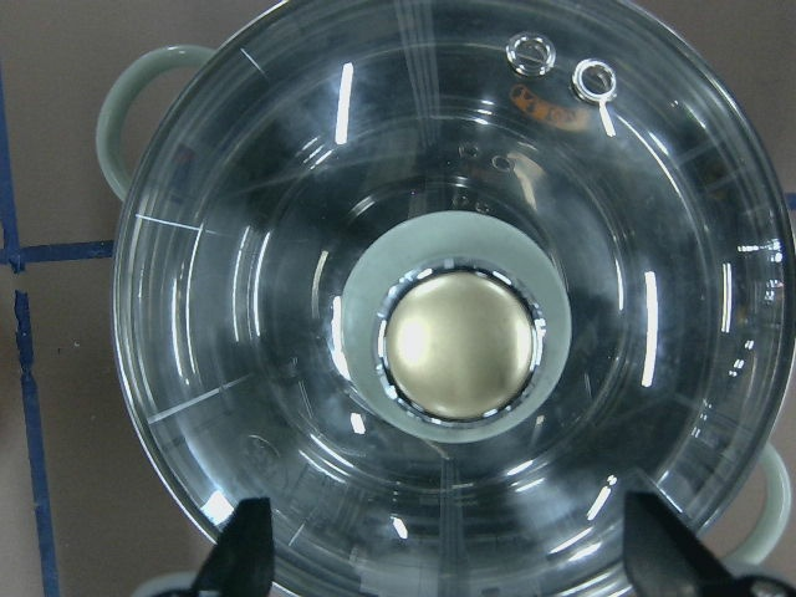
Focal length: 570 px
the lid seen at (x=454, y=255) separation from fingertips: 7.1 cm
